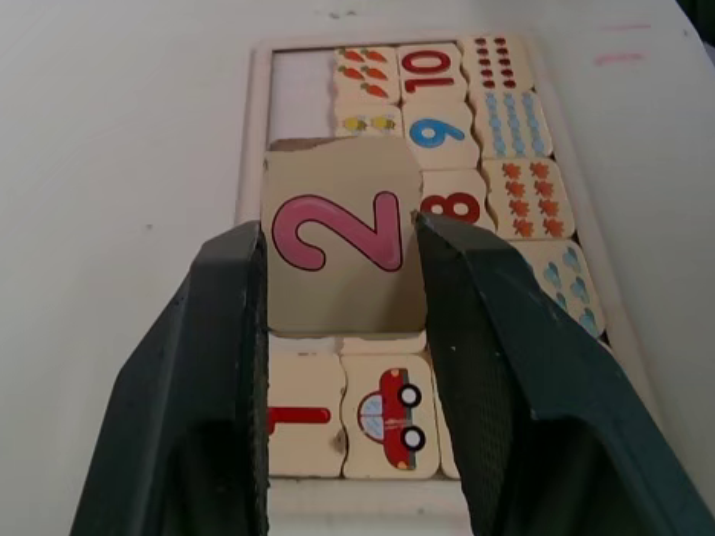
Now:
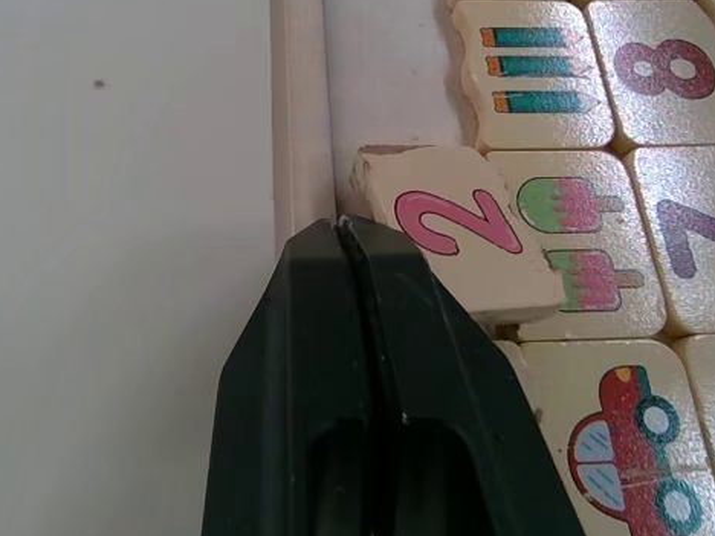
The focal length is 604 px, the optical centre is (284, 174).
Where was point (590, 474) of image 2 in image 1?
[367, 421]
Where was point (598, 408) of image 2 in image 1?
[377, 388]
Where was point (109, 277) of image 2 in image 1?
[138, 323]
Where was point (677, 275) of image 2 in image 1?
hidden
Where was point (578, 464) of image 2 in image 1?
[361, 416]
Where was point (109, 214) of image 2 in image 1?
[141, 292]
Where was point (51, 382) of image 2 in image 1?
[106, 373]
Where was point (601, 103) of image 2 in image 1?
hidden
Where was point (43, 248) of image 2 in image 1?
[107, 308]
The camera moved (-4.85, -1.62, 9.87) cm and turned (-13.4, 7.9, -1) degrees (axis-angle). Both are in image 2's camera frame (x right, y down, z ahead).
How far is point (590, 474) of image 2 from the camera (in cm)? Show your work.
In image 1: (367, 421)
Lens distortion: small
Corrected for the turn = (367, 421) rotated by (13.4, -7.9, 1) degrees = (277, 267)
Shift in x = 277 − 590 = -313 px
Pixels from centre = 277 − 284 = -7 px
Depth = (focal length × move right − pixels from centre × move ahead) ÷ shift = (604 × (-4.85) − (-7) × 9.87) ÷ (-313) = (-2929.4 − (-69.09)) ÷ (-313) = -2860.31 ÷ (-313) = 9.1 cm
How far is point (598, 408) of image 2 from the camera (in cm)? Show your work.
In image 1: (377, 388)
Lens distortion: small
Corrected for the turn = (377, 388) rotated by (13.4, -7.9, 1) degrees = (288, 238)
Shift in x = 288 − 598 = -310 px
Pixels from centre = 288 − 284 = 4 px
Depth = (focal length × move right − pixels from centre × move ahead) ÷ shift = (604 × (-4.85) − 4 × 9.87) ÷ (-310) = (-2929.4 − 39.48) ÷ (-310) = -2968.88 ÷ (-310) = 9.6 cm
